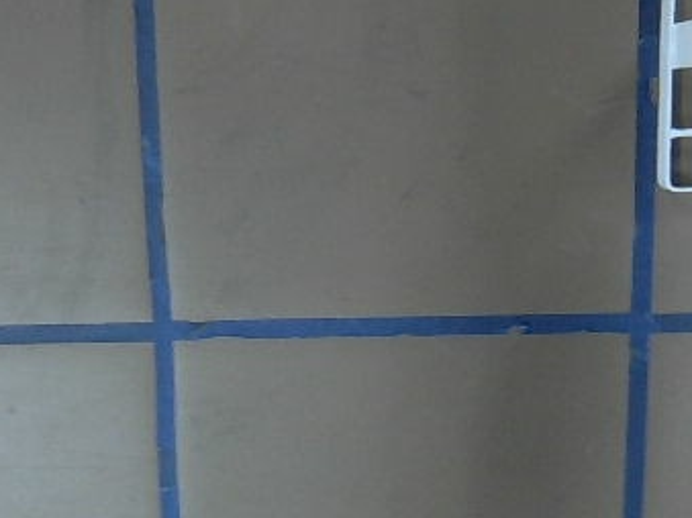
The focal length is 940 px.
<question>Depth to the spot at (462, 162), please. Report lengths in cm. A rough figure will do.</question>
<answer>The depth is 46 centimetres.</answer>
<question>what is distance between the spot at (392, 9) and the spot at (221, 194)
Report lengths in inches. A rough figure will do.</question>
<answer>I get 5 inches.</answer>
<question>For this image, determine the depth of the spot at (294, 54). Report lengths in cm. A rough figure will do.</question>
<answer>Estimated at 45 centimetres.</answer>
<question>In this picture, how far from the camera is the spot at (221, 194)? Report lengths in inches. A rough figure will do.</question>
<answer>It's roughly 18 inches from the lens.</answer>
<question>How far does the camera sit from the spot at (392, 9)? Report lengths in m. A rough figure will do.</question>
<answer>About 0.45 metres.</answer>
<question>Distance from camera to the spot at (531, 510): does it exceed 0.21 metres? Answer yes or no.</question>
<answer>yes</answer>
